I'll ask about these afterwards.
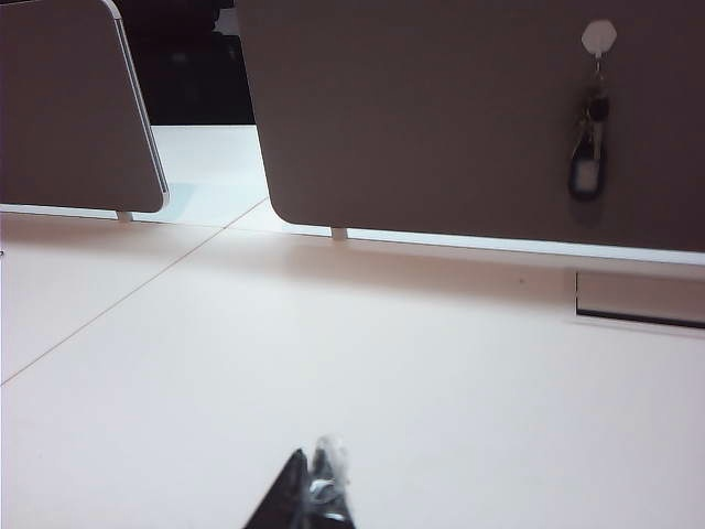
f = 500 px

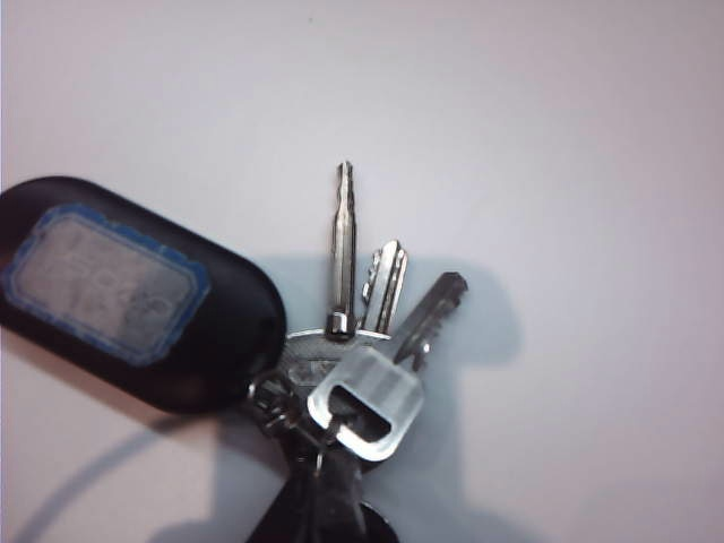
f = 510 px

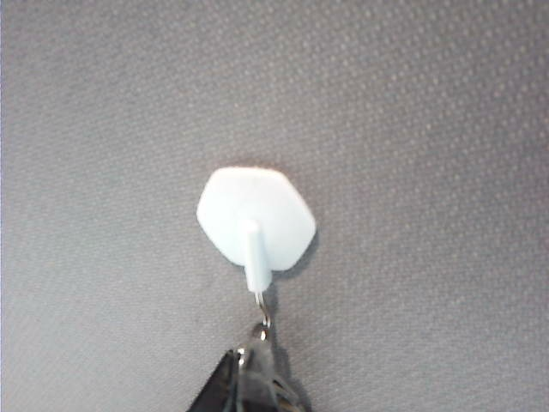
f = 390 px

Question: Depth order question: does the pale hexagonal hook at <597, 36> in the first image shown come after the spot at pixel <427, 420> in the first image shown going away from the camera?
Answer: Yes

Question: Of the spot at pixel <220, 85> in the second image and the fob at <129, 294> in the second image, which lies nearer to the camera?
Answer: Going with the fob at <129, 294> in the second image.

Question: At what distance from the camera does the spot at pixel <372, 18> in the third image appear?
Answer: Somewhere near 75 mm.

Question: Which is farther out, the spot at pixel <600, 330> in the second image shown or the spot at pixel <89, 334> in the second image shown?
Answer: Looks like the spot at pixel <600, 330> in the second image shown.

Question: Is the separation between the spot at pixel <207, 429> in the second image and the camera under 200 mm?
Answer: Yes

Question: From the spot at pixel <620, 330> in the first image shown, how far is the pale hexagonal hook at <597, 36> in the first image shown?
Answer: My estimate is 289 mm.

